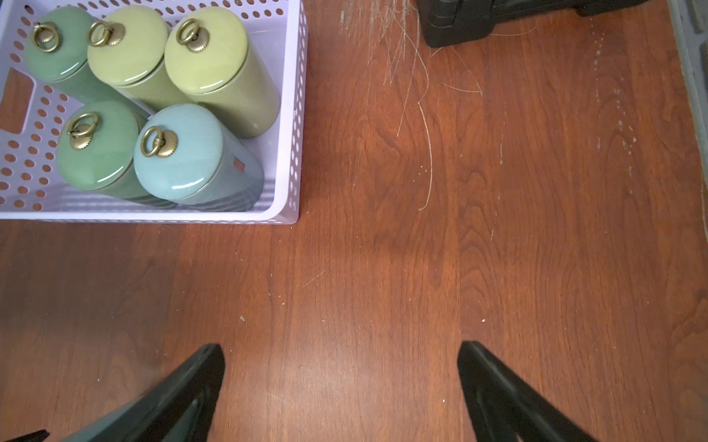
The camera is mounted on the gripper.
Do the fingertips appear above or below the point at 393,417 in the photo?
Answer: In the photo, the fingertips are above the point at 393,417.
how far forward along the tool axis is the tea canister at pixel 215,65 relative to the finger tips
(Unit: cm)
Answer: 17.5 cm more.
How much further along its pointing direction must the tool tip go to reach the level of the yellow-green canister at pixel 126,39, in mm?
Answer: 197 mm in the pointing direction.
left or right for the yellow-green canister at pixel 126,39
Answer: Looks like left.
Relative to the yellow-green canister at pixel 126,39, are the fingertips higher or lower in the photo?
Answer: In the photo, the fingertips appear lower than the yellow-green canister at pixel 126,39.
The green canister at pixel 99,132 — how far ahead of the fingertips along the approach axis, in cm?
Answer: Something like 15.2 cm.
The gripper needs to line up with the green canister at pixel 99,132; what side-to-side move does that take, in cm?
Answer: That's 20.6 cm to the left.
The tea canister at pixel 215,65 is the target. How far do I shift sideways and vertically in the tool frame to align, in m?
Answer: The gripper should go 0.109 m to the left and 0.102 m up.
